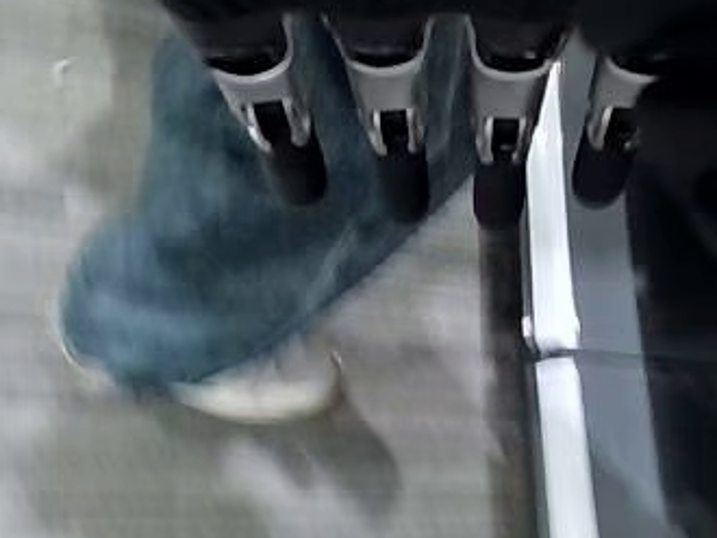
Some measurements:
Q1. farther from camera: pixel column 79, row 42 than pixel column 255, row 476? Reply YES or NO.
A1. YES

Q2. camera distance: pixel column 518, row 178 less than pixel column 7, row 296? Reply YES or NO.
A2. YES

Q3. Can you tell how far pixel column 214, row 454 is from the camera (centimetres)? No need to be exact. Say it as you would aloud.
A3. Sixty-two centimetres

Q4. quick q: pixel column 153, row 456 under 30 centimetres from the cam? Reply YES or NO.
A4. NO

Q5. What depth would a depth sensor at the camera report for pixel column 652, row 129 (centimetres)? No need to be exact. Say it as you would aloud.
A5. Seven centimetres

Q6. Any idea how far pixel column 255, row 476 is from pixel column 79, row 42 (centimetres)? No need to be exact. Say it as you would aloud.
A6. Forty-four centimetres

